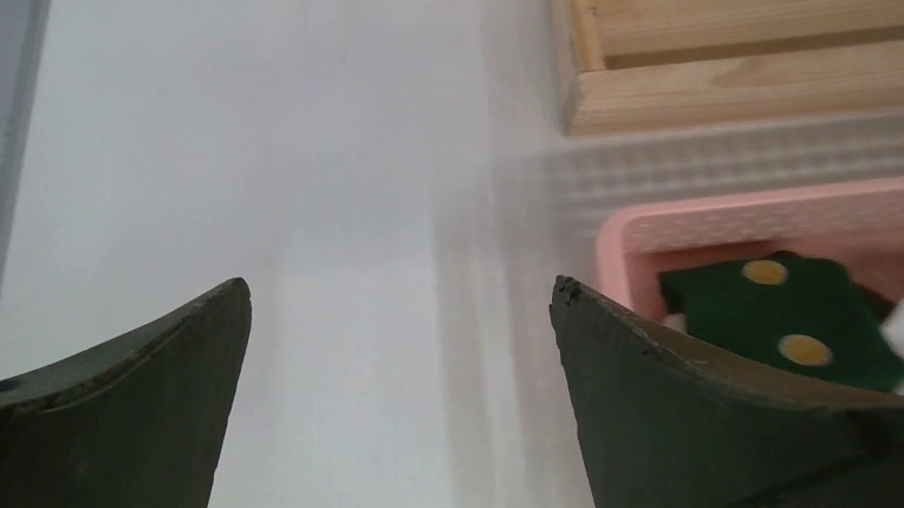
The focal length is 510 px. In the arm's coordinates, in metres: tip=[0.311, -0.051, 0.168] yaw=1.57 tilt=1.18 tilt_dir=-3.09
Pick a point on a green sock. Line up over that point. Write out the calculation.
Green sock: at (781, 314)
Going straight down, the gripper lands at: (434, 337)
Gap right in the picture ≈ 0.163 m
Gap up in the picture ≈ 0.003 m
Picture right, in the arm's axes = (cos(yaw), sin(yaw)) = (cos(1.57), sin(1.57)) = (0.001, 1.000)
Picture up, in the arm's axes = (-sin(yaw), cos(yaw)) = (-1.000, 0.001)
Move = gap right × picture right + gap up × picture up = 0.163 × (0.001, 1.000) + 0.003 × (-1.000, 0.001) = (-0.003, 0.163) m
New position = tip + move = (0.311, -0.051) + (-0.003, 0.163) = (0.308, 0.112) m
Distance to move = √((-0.003)² + 0.163²) = 0.163 m
Lined up before moving (within 0.02 m)? 0.163 ≥ 0.02, so no
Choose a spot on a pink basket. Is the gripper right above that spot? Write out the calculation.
Pink basket: at (658, 225)
Going straight down, the gripper lands at: (434, 337)
Gap right in the picture ≈ 0.110 m
Gap up in the picture ≈ 0.044 m
Picture right, in the arm's axes = (cos(yaw), sin(yaw)) = (cos(1.57), sin(1.57)) = (0.001, 1.000)
Picture up, in the arm's axes = (-sin(yaw), cos(yaw)) = (-1.000, 0.001)
Move = gap right × picture right + gap up × picture up = 0.110 × (0.001, 1.000) + 0.044 × (-1.000, 0.001) = (-0.044, 0.110) m
New position = tip + move = (0.311, -0.051) + (-0.044, 0.110) = (0.267, 0.059) m
Distance to move = √((-0.044)² + 0.110²) = 0.118 m
Lined up (within 0.02 m)? 0.118 ≥ 0.02, so no
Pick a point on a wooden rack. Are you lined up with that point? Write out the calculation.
Wooden rack: at (729, 77)
Going straight down, the gripper lands at: (434, 337)
Gap right in the picture ≈ 0.162 m
Gap up in the picture ≈ 0.128 m
Picture right, in the arm's axes = (cos(yaw), sin(yaw)) = (cos(1.57), sin(1.57)) = (0.001, 1.000)
Picture up, in the arm's axes = (-sin(yaw), cos(yaw)) = (-1.000, 0.001)
Move = gap right × picture right + gap up × picture up = 0.162 × (0.001, 1.000) + 0.128 × (-1.000, 0.001) = (-0.128, 0.162) m
New position = tip + move = (0.311, -0.051) + (-0.128, 0.162) = (0.183, 0.111) m
Distance to move = √((-0.128)² + 0.162²) = 0.206 m
Lined up (within 0.02 m)? 0.206 ≥ 0.02, so no
